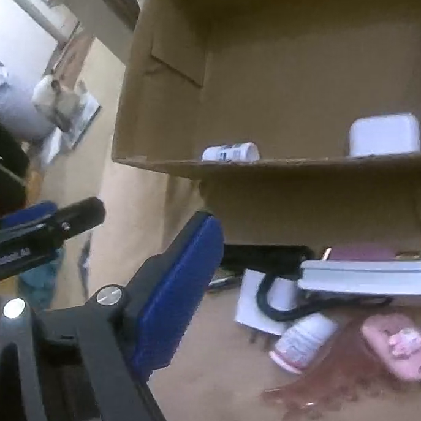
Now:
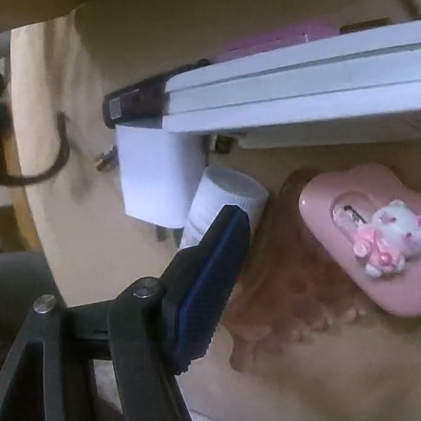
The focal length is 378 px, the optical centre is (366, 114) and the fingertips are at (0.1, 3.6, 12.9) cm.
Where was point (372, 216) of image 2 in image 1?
[398, 331]
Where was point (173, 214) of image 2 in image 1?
[273, 325]
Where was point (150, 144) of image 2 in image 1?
[271, 285]
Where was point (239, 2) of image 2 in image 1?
[336, 221]
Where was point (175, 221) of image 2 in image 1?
[275, 330]
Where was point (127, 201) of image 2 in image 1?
[238, 314]
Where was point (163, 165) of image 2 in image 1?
[278, 299]
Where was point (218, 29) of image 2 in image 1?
[315, 228]
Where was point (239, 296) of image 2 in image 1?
[306, 377]
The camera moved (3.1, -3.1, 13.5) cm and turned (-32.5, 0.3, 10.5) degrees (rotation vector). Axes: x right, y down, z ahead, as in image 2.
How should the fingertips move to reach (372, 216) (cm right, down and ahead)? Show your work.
Match in image 1: (398, 331)
Lens distortion: too large to triangulate
Depth by eye: about 10.8 cm
Right of the camera = (x - centre x) * depth / focal length = (372 - 366) * 10.8 / 378 = 0.2 cm
Down from the camera = (y - centre y) * depth / focal length = (216 - 114) * 10.8 / 378 = 2.9 cm
Offset = (right, down, depth) - fingertips = (0.2, 2.9, 10.8) - (0.1, 3.6, 12.9) = (0.1, -0.7, -2.1) cm
Would closing now pinch that exact spot? maybe
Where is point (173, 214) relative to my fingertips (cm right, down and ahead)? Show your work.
Match in image 1: (273, 325)
Lens distortion: too large to triangulate
Depth by eye: about 13.5 cm
Right of the camera: about -7.9 cm
Down from the camera: about 4.1 cm
Offset = (right, down, depth) - fingertips = (-7.9, 4.1, 13.5) - (0.1, 3.6, 12.9) = (-8.0, 0.5, 0.6) cm
Would closing now pinch that exact spot? no
